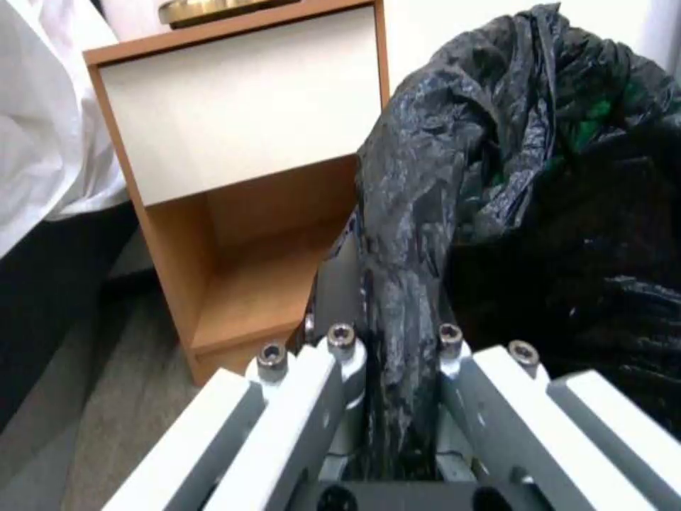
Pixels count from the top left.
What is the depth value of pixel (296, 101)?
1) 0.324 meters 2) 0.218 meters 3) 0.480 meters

3) 0.480 meters

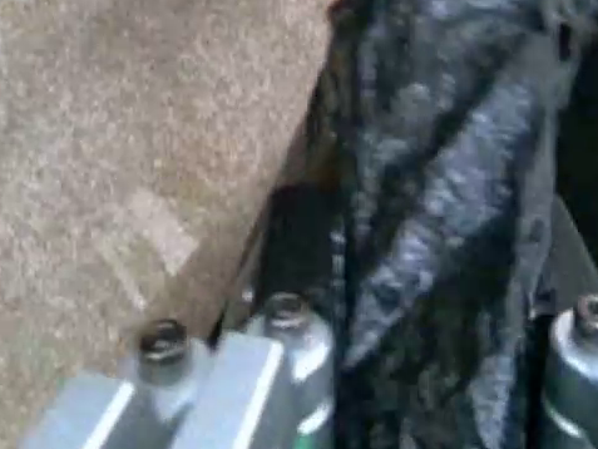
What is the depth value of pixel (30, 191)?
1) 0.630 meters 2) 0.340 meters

2) 0.340 meters

